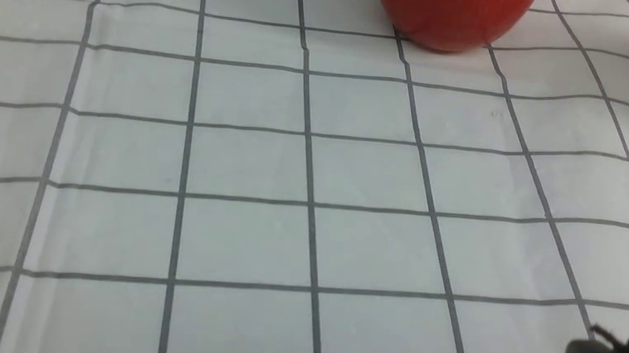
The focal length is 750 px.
Looking at this photo, what's the depth of the spot at (x=530, y=133)?
1: 33 centimeters
2: 57 centimeters

1

How much larger is the depth of the spot at (x=417, y=280) than that of the spot at (x=47, y=350)?
1: 8 centimeters
2: 4 centimeters
3: 14 centimeters

2

The spot at (x=119, y=10): less than 65 centimeters from camera?
1: Yes
2: No

1

What is the depth value of the spot at (x=163, y=200)?
1: 27 centimeters
2: 56 centimeters

1

Order the spot at (x=432, y=134) and the spot at (x=255, y=283) by distance to the camera: which is closest?
1: the spot at (x=255, y=283)
2: the spot at (x=432, y=134)

1

